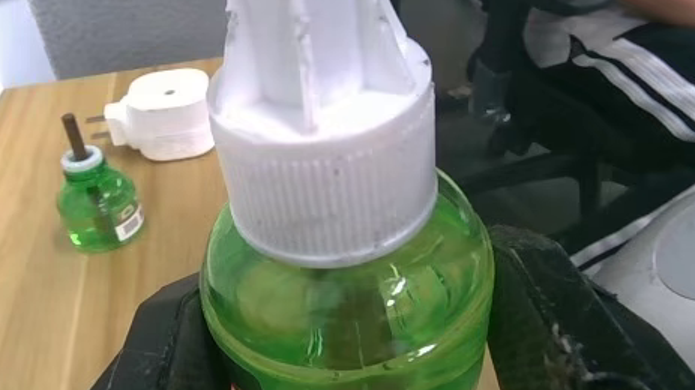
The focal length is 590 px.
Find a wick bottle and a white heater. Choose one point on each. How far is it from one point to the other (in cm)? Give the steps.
Wick bottle: at (98, 197), depth ~ 32.2 cm
White heater: at (173, 120), depth ~ 38.3 cm
Gap across the image ~ 6.0 cm
Depth gap = 38.3 - 32.2 = 6.1 cm
Total distance = sqrt(gap across the image**2 + depth gap**2) = sqrt(6.0**2 + 6.1**2) = 8.6 cm
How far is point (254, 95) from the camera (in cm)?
6.7
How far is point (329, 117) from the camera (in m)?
0.064
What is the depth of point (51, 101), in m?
0.508
